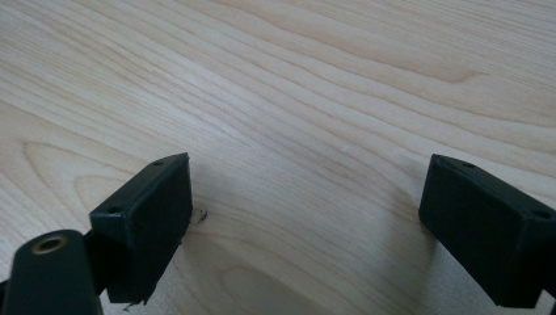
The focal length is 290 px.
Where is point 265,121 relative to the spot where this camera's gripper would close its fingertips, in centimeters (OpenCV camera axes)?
(-1.4, -2.2, 0.9)

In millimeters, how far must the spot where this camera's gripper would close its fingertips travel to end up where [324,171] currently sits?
10

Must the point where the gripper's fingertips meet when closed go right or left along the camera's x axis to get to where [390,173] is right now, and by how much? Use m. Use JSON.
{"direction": "right", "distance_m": 0.035}

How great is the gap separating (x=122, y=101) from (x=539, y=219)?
0.14 metres

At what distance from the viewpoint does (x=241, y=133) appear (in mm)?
119

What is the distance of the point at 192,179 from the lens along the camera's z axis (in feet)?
0.36

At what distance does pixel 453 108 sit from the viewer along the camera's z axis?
0.12 metres

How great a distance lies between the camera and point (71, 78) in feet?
0.44

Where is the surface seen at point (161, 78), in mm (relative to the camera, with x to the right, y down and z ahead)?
(-54, -37, 133)

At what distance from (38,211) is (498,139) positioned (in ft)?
0.60

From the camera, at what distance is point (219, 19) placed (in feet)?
0.49

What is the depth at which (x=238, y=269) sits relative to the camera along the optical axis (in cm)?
9.7

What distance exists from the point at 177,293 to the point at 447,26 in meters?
0.17

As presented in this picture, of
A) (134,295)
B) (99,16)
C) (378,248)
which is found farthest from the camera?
(99,16)

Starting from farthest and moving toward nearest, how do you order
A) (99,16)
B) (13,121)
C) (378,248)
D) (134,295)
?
(99,16) → (13,121) → (378,248) → (134,295)

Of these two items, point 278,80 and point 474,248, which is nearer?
point 474,248

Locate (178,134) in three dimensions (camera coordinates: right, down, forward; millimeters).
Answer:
(-41, -9, 119)

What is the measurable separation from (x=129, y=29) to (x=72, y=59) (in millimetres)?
31

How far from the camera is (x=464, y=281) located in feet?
0.31

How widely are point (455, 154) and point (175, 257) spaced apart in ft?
0.38

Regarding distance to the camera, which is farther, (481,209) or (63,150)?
(63,150)

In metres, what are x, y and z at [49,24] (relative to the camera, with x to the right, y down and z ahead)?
(-0.122, -0.071, 0.151)

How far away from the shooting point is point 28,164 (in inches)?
4.48

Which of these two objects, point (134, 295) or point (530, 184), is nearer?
point (134, 295)

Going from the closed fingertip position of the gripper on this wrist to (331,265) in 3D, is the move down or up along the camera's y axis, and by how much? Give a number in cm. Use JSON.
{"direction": "down", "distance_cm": 3.0}

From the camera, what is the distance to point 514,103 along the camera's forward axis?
0.12 m

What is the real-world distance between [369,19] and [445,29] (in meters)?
0.04
